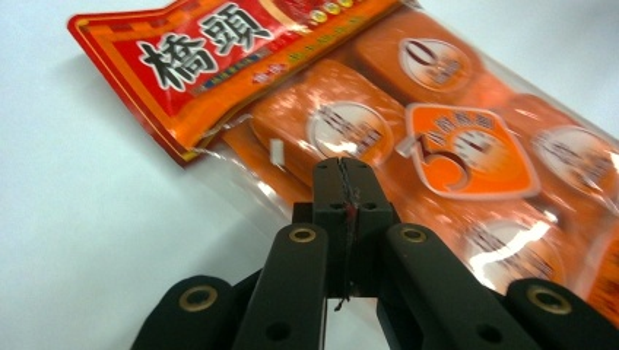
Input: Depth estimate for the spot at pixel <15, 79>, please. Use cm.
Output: Roughly 15.3 cm
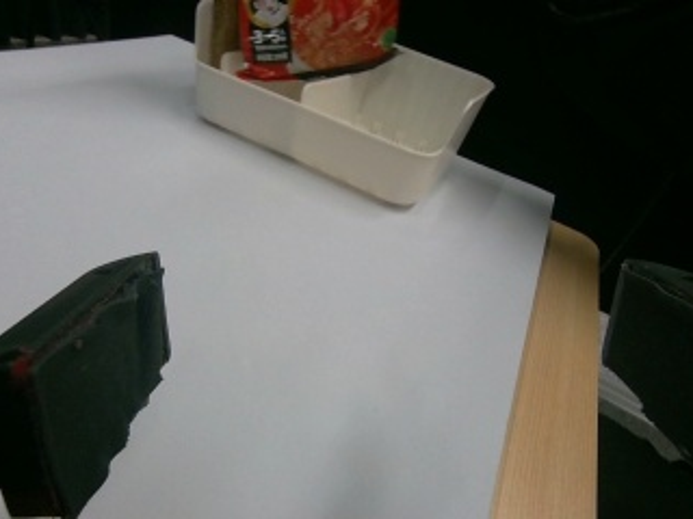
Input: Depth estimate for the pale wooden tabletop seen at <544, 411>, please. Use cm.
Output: Roughly 27.0 cm
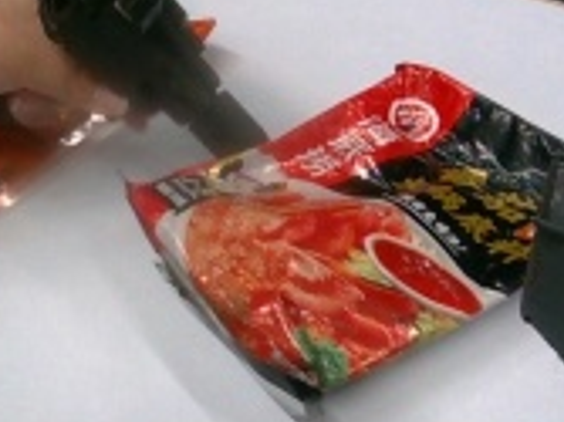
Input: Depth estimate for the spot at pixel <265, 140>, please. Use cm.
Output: Roughly 37.6 cm
